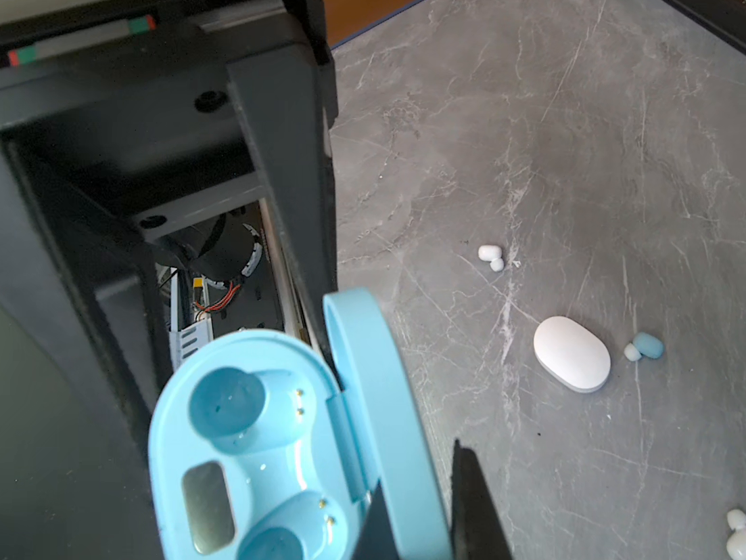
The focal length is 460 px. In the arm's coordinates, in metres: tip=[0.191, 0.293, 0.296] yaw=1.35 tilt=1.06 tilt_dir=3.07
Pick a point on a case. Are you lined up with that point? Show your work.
Case: at (247, 453)
Where the gripper would land if lowered straight down: (436, 475)
Error right in the picture ≈ -0.037 m
Error up in the picture ≈ 0.003 m
Picture right, in the arm's axes = (cos(yaw), sin(yaw)) = (cos(1.35), sin(1.35)) = (0.219, 0.976)
Picture up, in the arm's axes = (-sin(yaw), cos(yaw)) = (-0.976, 0.219)
Move = error right × picture right + error up × picture up = -0.037 × (0.219, 0.976) + 0.003 × (-0.976, 0.219) = (-0.011, -0.035) m
Target = tip + move = (0.191, 0.293) + (-0.011, -0.035) = (0.180, 0.258) m
Distance to move = √((-0.011)² + (-0.035)²) = 0.037 m
Lined up (within 0.02 m)? 0.037 ≥ 0.02, so no
